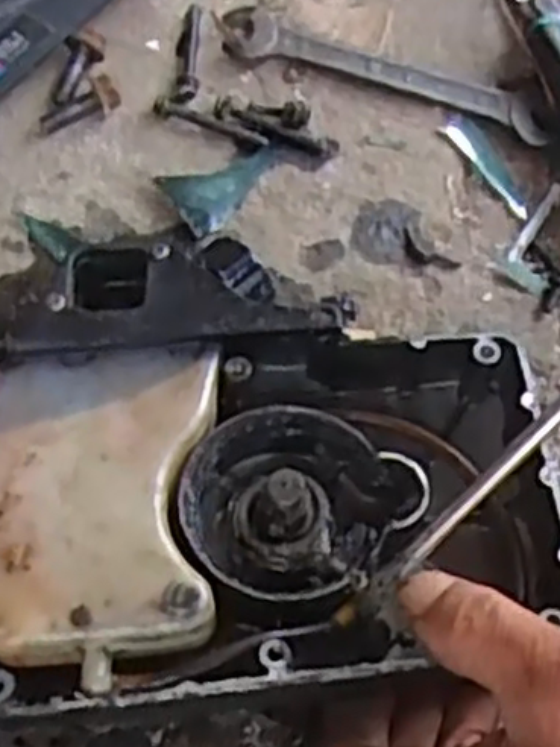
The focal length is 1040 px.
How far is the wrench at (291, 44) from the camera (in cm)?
42.6
